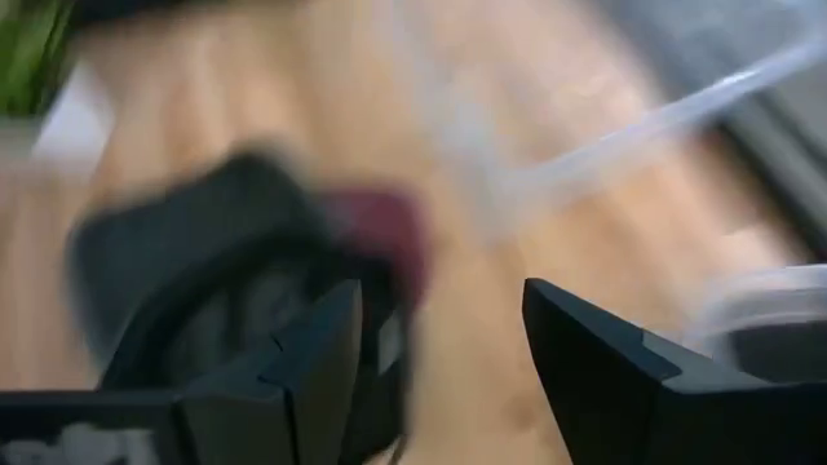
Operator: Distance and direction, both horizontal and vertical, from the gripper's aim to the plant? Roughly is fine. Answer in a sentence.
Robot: That's 293 millimeters left and 93 millimeters up.
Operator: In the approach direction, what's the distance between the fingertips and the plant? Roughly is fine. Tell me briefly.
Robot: Around 248 millimeters to go.
